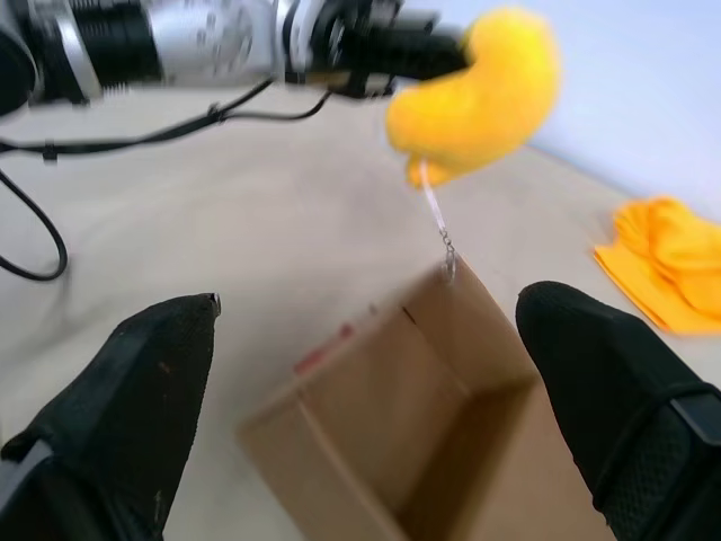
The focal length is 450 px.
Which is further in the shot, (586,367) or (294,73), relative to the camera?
(294,73)

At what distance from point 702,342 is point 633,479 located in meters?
0.44

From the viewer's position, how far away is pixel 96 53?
23.2 centimetres

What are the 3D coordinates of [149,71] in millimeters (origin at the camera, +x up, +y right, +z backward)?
(110, -113, -246)

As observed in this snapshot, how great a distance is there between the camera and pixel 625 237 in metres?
0.53

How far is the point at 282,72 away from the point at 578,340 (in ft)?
0.77

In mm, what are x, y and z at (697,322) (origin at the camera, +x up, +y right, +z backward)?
(-53, 337, -424)

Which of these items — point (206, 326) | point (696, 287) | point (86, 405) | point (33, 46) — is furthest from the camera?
point (696, 287)

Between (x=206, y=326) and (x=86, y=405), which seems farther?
(x=206, y=326)

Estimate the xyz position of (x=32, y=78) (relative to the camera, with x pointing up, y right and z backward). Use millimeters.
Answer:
(97, -163, -224)

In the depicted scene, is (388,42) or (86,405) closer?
(86,405)

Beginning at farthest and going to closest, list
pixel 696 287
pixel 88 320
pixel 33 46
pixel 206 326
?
pixel 696 287, pixel 88 320, pixel 33 46, pixel 206 326

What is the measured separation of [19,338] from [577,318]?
335mm

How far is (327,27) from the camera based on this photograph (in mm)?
240

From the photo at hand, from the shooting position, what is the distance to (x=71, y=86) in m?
0.24

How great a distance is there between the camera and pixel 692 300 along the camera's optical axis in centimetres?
44.7

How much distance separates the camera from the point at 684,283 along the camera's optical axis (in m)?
0.47

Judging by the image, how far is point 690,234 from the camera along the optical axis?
0.49 m

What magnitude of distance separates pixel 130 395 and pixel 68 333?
0.940 ft

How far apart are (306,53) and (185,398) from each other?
221mm

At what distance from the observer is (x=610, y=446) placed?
67mm

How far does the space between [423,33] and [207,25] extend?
11.6 centimetres

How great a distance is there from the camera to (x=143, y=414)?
65mm
